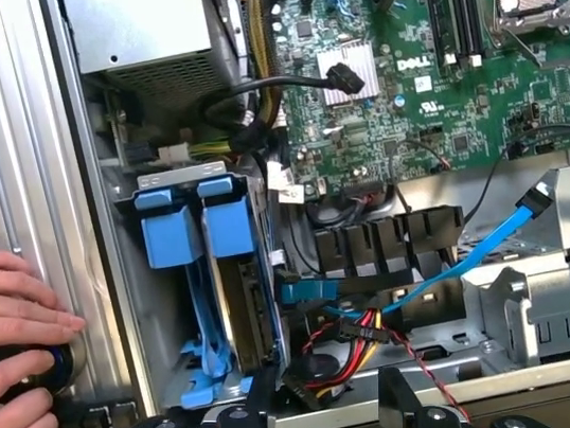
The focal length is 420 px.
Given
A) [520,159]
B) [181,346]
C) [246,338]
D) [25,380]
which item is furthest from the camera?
[520,159]

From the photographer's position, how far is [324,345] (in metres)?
0.27

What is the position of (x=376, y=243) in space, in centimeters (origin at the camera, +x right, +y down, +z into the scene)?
(6.1, 2.0, 27.7)

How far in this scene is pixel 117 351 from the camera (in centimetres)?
38.2

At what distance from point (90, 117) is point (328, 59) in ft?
0.64

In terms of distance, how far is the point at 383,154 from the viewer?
34.5 centimetres

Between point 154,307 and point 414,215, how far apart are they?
0.562ft

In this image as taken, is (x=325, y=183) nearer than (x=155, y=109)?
No

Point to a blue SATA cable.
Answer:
(467, 261)

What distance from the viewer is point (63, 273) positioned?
0.38 meters

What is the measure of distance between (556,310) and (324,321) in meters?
0.15

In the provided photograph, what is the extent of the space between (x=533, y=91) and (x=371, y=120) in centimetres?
13.8

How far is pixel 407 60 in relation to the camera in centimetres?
34.0

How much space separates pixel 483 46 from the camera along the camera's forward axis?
333 millimetres

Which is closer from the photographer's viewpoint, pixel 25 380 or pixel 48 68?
pixel 25 380

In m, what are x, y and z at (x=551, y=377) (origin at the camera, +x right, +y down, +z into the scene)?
(0.134, 0.082, 0.202)

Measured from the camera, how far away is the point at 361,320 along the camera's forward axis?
186 millimetres

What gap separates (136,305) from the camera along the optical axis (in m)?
0.21
